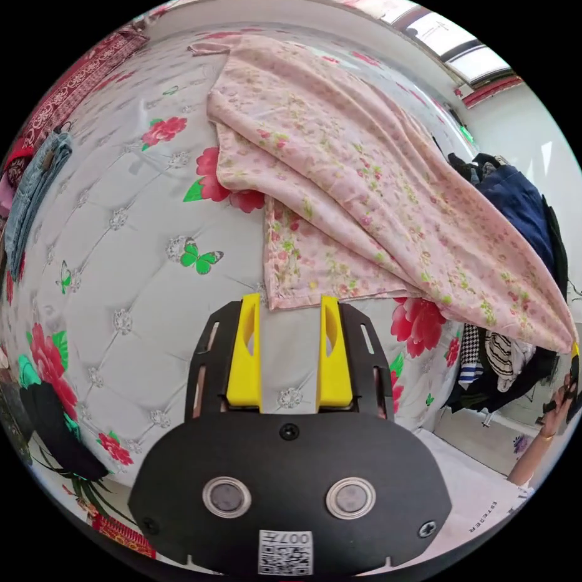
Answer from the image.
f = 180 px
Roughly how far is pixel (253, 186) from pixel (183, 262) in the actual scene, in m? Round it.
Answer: Around 0.14m, point to point.
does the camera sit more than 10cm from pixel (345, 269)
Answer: Yes
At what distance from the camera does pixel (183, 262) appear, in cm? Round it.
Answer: Around 20cm.
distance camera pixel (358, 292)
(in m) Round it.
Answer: 0.26m, roughly.
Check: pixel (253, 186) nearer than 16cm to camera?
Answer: No
